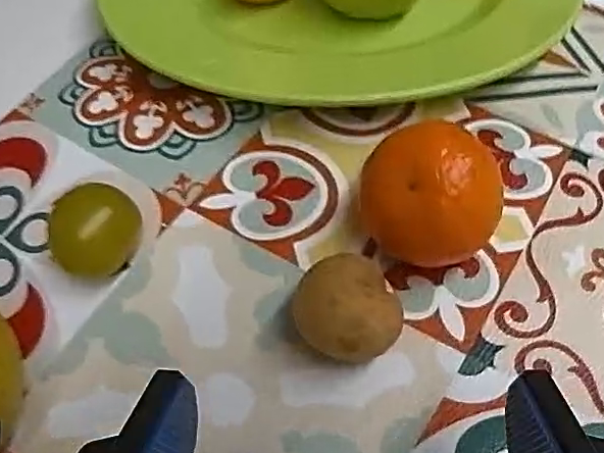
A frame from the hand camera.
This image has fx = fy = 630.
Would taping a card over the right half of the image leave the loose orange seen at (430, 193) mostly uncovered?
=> no
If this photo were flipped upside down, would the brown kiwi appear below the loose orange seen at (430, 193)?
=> no
